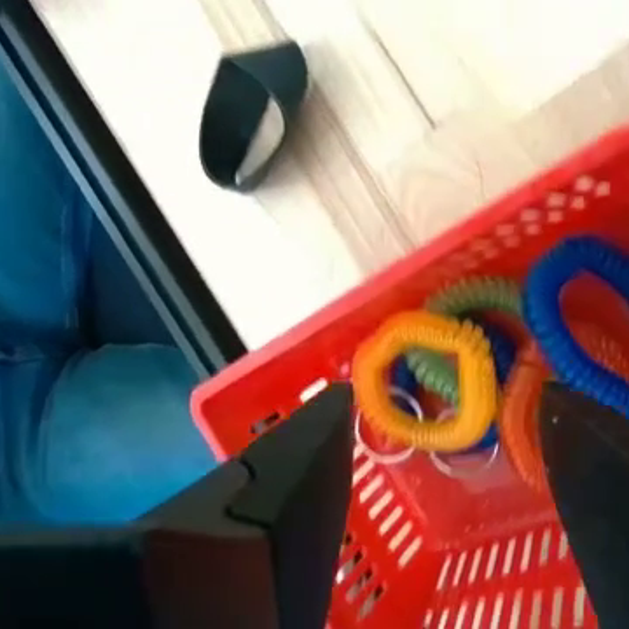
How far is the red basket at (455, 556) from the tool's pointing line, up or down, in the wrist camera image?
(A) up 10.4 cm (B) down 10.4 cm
(B) down 10.4 cm
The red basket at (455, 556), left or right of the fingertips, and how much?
Right 1.0 cm
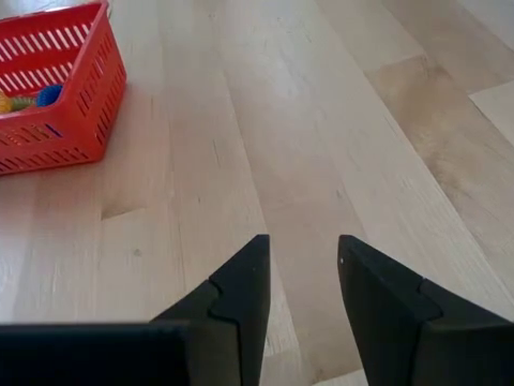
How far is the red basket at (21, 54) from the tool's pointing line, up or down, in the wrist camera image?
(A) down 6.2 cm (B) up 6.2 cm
(B) up 6.2 cm
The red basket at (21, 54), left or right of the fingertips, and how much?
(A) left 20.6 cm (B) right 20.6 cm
(A) left 20.6 cm
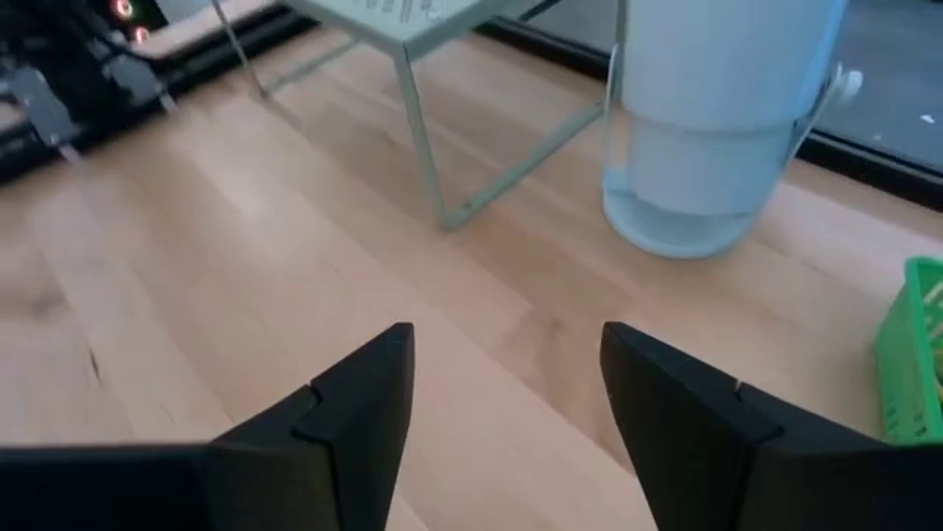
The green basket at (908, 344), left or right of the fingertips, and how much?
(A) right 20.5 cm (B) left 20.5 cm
(A) right 20.5 cm
